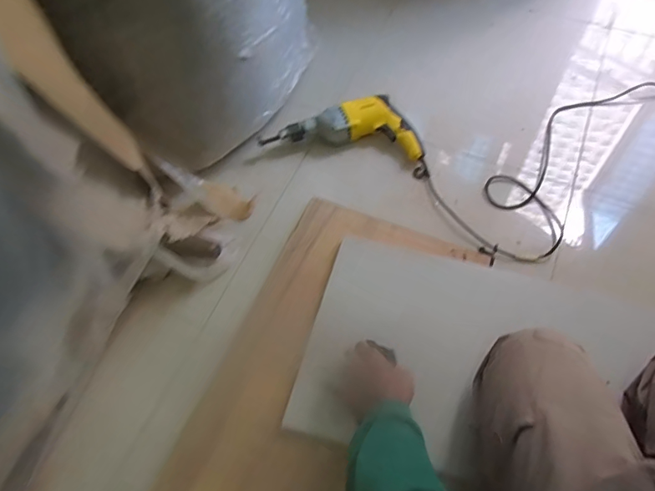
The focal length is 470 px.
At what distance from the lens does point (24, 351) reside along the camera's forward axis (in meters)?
0.675

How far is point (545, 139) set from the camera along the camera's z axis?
1.101 metres

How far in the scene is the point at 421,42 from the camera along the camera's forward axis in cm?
152.4

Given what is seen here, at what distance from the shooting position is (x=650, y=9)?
4.276 ft

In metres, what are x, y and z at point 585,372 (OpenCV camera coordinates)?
(0.368, 0.181, 0.646)

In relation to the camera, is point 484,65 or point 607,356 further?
point 484,65

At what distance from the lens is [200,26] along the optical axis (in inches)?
30.70

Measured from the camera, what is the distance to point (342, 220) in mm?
995

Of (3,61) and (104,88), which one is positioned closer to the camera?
(3,61)

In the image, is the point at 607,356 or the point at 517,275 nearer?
the point at 607,356

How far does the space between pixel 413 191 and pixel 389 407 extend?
568 millimetres

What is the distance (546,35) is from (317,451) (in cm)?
131.8

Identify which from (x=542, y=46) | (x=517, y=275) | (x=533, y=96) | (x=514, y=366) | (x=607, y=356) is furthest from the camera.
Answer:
(x=533, y=96)

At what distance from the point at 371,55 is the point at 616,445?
4.586 ft

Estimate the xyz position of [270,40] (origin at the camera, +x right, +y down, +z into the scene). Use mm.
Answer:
(-108, -394, 914)

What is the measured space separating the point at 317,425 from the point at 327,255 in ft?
1.096

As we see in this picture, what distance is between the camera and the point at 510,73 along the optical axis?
152.6cm

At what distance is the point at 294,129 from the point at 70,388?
0.660 metres

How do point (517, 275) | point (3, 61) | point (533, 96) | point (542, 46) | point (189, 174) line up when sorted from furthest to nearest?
point (533, 96), point (542, 46), point (189, 174), point (517, 275), point (3, 61)

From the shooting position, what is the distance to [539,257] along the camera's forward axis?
0.920m

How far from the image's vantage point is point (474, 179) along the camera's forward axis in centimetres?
102.5

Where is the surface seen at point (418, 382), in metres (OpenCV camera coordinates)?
(0.158, 0.234, 0.796)

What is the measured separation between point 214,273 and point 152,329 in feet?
0.619
